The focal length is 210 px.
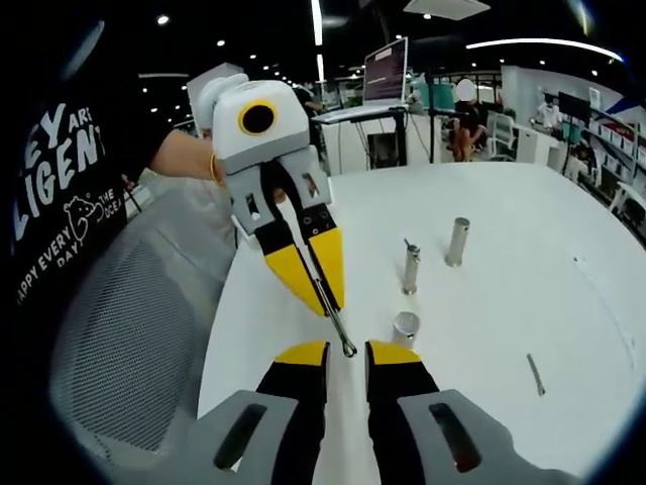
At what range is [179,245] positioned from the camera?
0.27 meters

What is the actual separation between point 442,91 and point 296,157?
183.3cm

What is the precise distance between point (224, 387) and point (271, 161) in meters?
0.22

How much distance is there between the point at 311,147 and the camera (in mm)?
163

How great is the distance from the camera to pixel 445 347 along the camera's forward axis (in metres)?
0.17

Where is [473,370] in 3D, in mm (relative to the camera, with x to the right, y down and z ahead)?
(129, 115, 145)

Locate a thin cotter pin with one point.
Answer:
[340, 329]

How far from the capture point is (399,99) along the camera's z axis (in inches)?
19.77

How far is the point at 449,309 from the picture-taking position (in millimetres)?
205

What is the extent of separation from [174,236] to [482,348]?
16.93 inches

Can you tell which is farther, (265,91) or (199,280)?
(199,280)

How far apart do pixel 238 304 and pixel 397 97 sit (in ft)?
2.16

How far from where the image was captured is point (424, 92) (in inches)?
53.76

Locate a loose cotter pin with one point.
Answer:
(535,374)

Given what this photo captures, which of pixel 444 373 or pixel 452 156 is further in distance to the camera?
pixel 452 156

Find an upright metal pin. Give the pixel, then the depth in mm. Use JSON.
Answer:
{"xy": [406, 327], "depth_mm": 136}

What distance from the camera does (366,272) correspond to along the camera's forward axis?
10.74 inches

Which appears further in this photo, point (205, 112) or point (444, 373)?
point (444, 373)

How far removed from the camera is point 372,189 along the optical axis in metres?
0.47

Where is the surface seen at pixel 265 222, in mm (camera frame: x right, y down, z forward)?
(-46, -16, 134)
